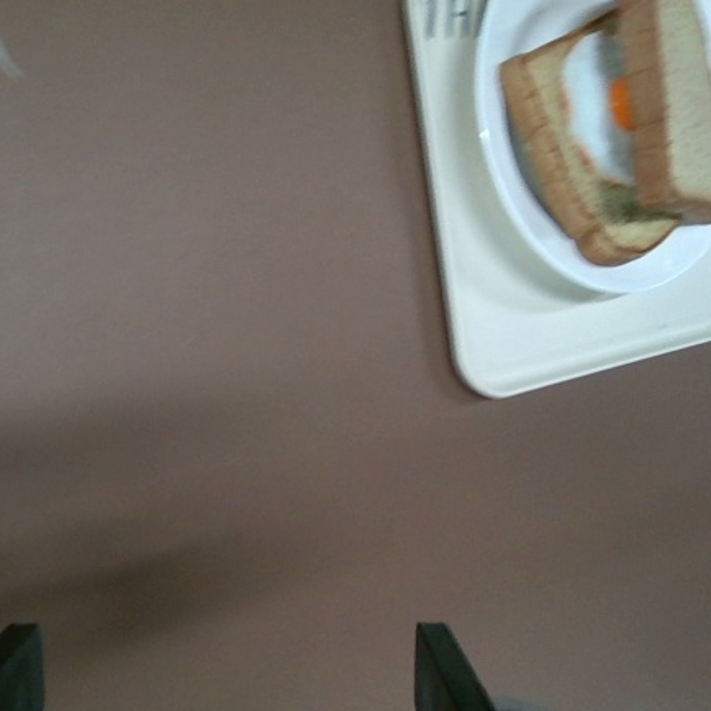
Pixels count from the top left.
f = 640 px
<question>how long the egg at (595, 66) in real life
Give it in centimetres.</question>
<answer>about 8.3cm</answer>
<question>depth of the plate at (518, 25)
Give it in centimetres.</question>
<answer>about 38.0cm</answer>
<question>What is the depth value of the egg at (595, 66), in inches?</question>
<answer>about 14.4in</answer>
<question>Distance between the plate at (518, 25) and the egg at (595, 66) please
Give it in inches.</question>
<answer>about 2.1in</answer>
